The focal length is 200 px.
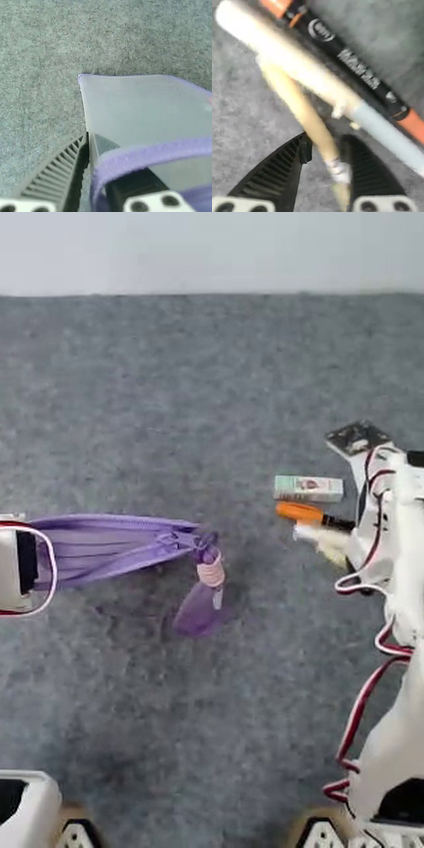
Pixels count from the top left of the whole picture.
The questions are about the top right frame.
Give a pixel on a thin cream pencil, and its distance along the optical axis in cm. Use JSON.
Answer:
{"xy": [294, 97], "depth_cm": 10.5}

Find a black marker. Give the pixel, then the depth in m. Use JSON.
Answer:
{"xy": [356, 66], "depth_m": 0.093}

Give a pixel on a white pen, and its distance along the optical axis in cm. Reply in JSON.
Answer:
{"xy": [294, 66], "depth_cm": 9.5}

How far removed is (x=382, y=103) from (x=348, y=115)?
0.019 meters

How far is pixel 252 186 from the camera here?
0.284 feet

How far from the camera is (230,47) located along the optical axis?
0.338 ft

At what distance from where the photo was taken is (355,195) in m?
0.080

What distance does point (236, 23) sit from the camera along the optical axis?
85mm

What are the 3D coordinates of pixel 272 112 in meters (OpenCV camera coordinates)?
(-0.026, 0.004, 0.117)

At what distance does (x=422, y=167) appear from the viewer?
11.2 cm

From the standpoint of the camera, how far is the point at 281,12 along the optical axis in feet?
0.274

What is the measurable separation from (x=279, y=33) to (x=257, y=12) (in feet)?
0.044

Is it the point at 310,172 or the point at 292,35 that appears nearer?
the point at 292,35

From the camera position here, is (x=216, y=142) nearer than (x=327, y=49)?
No

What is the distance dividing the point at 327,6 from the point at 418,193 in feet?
0.426

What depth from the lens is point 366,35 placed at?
0.306 feet

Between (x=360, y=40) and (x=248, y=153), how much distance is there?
9.7 centimetres

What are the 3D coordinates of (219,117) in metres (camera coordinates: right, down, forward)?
(-0.058, 0.007, 0.122)

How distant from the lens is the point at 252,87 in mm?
111
